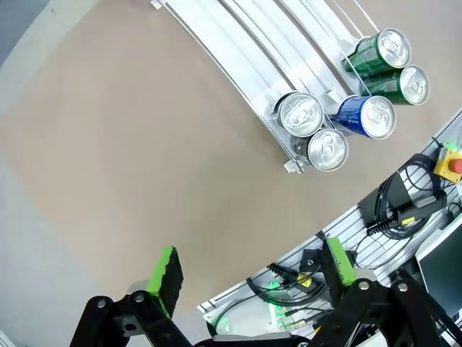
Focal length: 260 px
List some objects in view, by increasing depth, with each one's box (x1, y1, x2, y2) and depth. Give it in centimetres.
- green soda can: [342, 28, 411, 77]; 24.7 cm
- green soda can: [361, 65, 430, 106]; 25.4 cm
- blue soda can: [326, 95, 396, 140]; 26.8 cm
- silver soda can: [276, 92, 324, 137]; 28.7 cm
- silver soda can: [292, 129, 349, 171]; 29.5 cm
- metal can rack: [152, 0, 367, 173]; 37.9 cm

